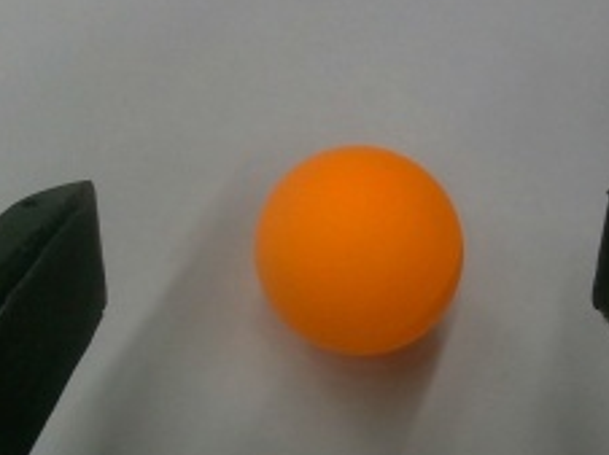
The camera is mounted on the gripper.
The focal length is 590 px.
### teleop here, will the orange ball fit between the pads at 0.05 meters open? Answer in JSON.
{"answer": true}

